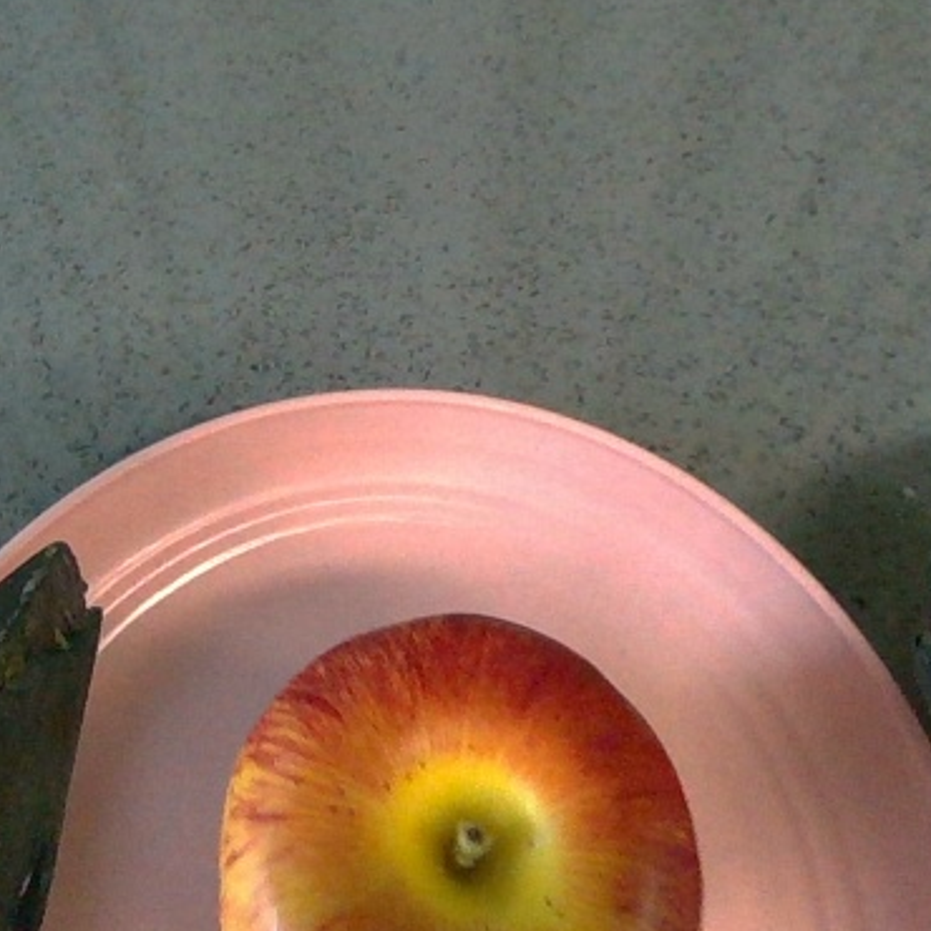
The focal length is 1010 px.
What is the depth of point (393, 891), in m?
0.127
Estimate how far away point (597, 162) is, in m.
0.319
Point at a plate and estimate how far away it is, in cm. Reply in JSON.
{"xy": [290, 527], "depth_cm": 22.2}
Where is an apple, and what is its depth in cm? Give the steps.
Pixel: (449, 778)
Endpoints: (232, 774), (675, 774)
Size in the image = 675 - 232 = 443 px
True size ≈ 6.3 cm
Distance from the camera = focal length × true size / size in the image = 1010 × 6.3 / 443 = 14.4 cm
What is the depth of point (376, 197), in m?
0.310
